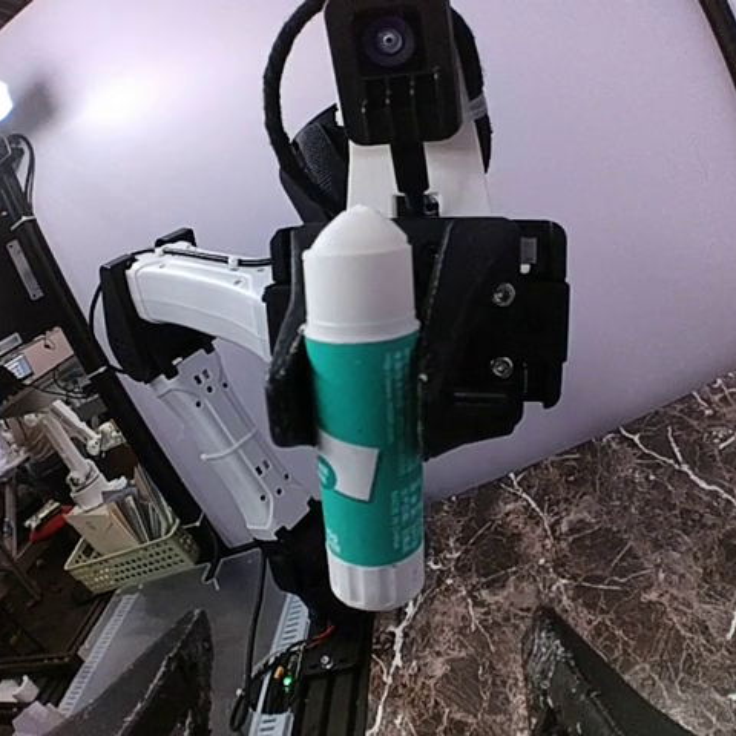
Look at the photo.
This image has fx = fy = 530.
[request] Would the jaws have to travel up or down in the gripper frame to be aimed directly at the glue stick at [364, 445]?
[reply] up
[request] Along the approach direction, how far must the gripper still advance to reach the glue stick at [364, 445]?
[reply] 21 mm
